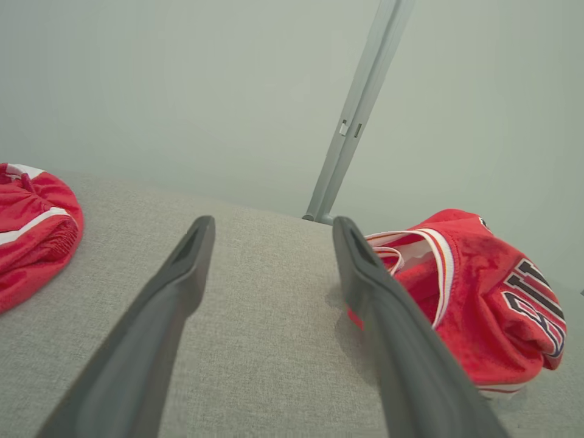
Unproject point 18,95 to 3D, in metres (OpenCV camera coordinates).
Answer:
(-0.640, -0.291, 0.613)

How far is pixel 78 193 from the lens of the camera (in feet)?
1.21

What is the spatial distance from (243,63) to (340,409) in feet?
2.13

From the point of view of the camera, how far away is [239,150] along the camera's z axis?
2.379ft

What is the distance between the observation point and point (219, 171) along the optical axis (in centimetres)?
74.5

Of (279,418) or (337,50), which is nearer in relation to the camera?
(279,418)

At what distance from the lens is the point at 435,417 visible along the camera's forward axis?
5.4 cm

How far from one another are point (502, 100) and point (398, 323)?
2.856 ft

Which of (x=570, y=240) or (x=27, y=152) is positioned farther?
(x=570, y=240)

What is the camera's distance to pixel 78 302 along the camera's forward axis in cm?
23.3

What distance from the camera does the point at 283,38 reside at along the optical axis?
619mm

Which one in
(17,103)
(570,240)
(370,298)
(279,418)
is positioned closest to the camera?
(370,298)

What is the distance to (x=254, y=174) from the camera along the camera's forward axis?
29.85 inches

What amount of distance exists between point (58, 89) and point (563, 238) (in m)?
1.43

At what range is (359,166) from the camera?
78.8 cm

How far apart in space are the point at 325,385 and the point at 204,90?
2.077ft

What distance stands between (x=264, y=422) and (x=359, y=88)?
0.67 metres

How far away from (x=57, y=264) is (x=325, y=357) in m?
0.25

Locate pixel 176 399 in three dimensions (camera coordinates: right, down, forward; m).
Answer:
(-0.079, 0.125, 0.199)

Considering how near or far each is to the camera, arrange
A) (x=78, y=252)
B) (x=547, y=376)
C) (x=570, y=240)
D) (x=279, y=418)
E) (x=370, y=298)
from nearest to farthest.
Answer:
(x=370, y=298) < (x=279, y=418) < (x=78, y=252) < (x=547, y=376) < (x=570, y=240)

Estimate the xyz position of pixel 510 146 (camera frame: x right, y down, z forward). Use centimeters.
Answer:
(55.4, -18.5, 78.7)

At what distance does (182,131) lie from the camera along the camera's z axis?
691mm
